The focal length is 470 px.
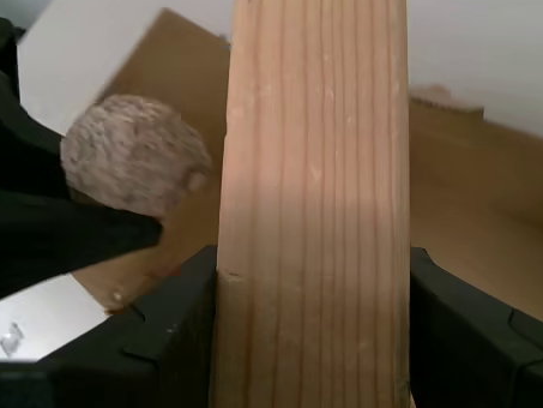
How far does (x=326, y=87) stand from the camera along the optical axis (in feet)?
0.29

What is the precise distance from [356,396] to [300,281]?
2.2 centimetres

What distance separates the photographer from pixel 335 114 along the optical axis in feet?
0.29

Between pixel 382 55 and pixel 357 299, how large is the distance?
0.153 feet

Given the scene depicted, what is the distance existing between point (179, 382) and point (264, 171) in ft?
0.13

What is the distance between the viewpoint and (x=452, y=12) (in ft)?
1.29

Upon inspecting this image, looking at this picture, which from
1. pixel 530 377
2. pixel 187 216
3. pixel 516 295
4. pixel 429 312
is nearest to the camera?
pixel 530 377

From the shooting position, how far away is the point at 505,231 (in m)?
0.30

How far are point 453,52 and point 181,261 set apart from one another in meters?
0.28

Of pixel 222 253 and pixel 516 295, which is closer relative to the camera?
pixel 222 253

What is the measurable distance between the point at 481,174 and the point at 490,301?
22.2 centimetres

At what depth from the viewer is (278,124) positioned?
0.09m

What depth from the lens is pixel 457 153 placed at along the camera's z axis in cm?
27.0

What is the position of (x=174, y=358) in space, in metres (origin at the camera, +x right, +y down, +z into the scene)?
(-0.014, 0.022, 0.066)

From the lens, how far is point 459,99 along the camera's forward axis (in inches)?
14.11

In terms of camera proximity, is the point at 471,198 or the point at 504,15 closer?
the point at 471,198

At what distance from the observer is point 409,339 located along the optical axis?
91mm

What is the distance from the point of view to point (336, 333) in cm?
8.3

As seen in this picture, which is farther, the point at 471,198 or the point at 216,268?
the point at 471,198

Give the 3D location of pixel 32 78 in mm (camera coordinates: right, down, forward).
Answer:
(-342, -180, 645)

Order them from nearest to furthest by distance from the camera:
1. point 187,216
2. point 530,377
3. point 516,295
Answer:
1. point 530,377
2. point 516,295
3. point 187,216

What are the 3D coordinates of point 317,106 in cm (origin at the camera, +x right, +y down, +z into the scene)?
(0.9, -1.9, 8.9)

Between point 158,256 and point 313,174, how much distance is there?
26.4 centimetres
